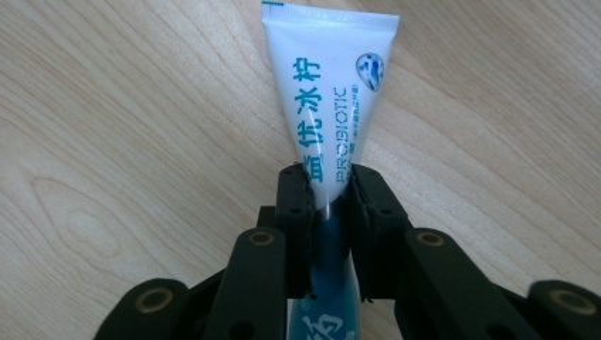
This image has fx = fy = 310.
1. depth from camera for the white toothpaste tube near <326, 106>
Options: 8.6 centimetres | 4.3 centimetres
8.6 centimetres
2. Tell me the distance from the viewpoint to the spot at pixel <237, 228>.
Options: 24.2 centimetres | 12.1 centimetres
12.1 centimetres
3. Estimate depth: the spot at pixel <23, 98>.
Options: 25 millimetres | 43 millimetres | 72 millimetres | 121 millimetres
121 millimetres
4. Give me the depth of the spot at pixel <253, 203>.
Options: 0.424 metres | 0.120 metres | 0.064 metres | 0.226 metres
0.120 metres
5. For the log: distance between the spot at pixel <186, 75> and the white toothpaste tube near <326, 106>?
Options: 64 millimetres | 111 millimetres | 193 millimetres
64 millimetres
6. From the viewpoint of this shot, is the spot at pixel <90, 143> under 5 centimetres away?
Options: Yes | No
No
